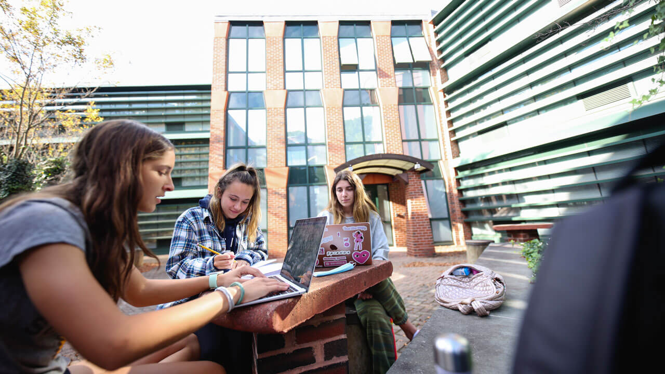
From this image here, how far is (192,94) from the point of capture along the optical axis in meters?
16.9

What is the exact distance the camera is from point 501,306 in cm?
270

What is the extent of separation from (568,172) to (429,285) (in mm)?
5629

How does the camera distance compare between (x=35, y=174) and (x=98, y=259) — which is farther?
(x=35, y=174)

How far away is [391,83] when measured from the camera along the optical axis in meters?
11.5

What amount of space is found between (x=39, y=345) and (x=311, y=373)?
105 centimetres

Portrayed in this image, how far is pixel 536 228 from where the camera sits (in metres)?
6.39

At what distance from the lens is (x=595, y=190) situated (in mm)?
6801

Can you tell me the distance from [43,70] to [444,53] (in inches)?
526

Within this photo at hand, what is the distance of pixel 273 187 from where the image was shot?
10.4 m

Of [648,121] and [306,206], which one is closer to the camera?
[648,121]

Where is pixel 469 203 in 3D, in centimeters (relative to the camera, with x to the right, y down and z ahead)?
(556, 69, 1043)

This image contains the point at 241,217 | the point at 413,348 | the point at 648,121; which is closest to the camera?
the point at 413,348

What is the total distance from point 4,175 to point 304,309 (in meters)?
9.06

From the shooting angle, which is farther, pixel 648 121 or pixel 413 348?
pixel 648 121

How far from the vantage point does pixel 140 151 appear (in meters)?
0.95

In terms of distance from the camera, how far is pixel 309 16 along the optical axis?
11.8 metres

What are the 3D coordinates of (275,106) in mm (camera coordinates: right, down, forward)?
(-2428, -3426, 10961)

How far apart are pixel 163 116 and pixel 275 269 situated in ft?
62.0

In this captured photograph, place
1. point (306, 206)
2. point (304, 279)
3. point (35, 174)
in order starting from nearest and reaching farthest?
point (304, 279) < point (35, 174) < point (306, 206)

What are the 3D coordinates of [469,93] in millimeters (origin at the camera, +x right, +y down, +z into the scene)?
(5556, -3806, 10422)

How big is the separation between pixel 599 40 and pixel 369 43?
26.1 ft

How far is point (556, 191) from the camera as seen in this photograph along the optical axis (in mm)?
7551
